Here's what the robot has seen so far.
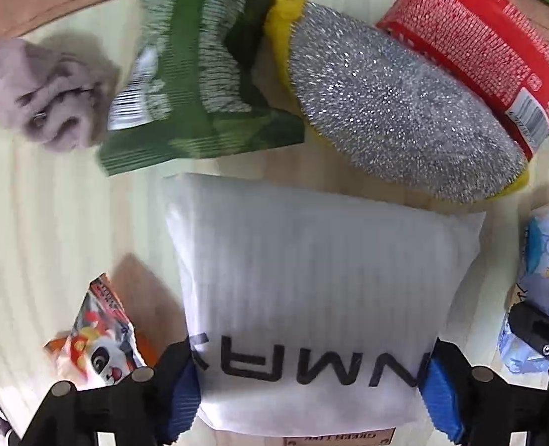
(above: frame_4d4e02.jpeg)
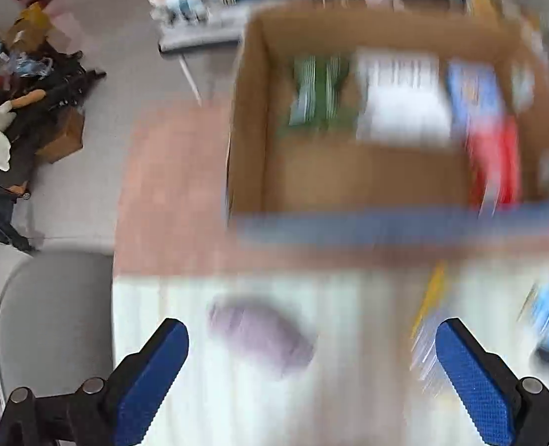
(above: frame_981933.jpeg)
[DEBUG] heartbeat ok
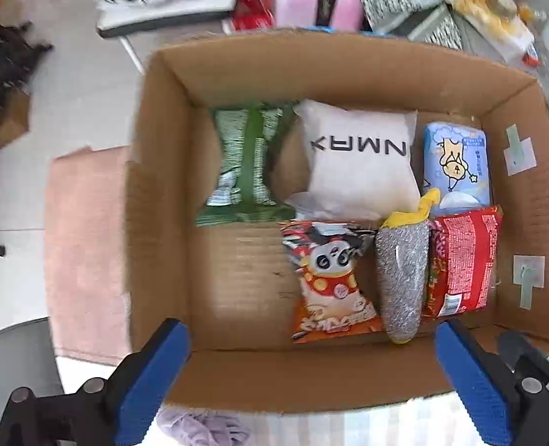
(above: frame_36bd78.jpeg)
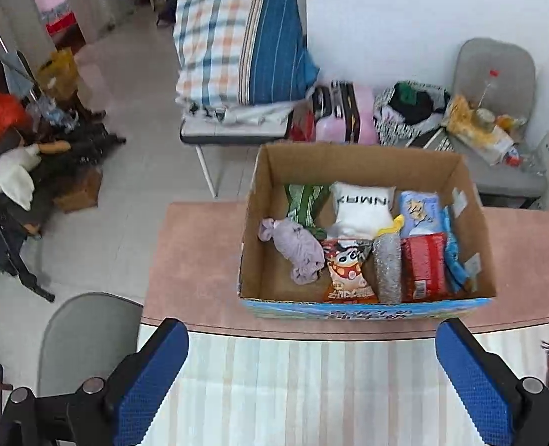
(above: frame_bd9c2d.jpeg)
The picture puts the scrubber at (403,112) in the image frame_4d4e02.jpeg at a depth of 9.2 centimeters.
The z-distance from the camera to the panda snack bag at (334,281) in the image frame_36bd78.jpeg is 23.9 centimeters.
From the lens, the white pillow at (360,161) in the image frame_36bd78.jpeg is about 22.5 centimeters away.
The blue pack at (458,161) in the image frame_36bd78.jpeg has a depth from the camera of 24.3 centimeters.
